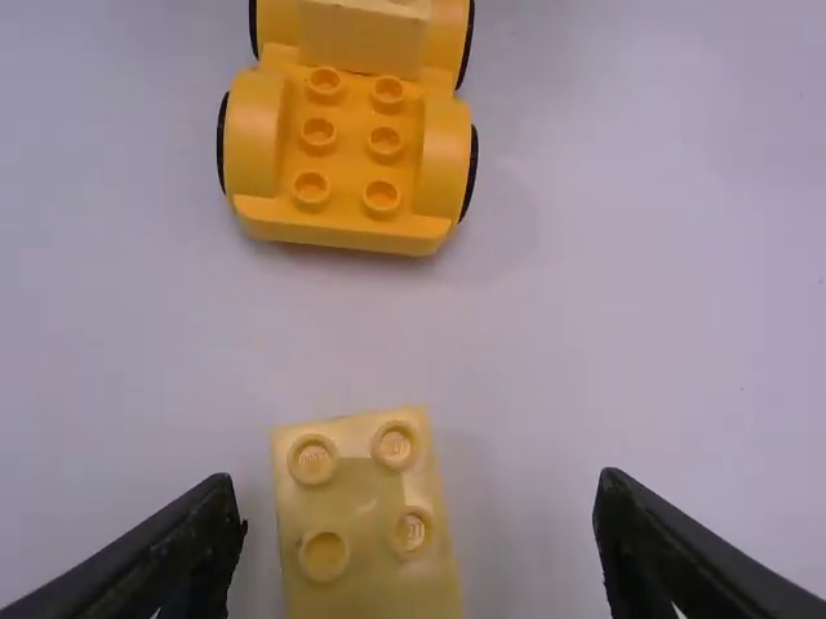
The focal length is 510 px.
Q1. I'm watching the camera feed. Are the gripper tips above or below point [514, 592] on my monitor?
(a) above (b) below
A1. (a) above

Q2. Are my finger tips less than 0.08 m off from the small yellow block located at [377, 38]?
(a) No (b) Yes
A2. (a) No

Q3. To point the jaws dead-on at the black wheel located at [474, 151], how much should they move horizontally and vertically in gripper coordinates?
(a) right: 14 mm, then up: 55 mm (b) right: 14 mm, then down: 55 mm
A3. (a) right: 14 mm, then up: 55 mm

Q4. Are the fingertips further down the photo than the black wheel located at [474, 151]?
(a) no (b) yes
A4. (b) yes

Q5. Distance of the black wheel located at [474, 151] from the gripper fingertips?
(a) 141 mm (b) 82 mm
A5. (b) 82 mm

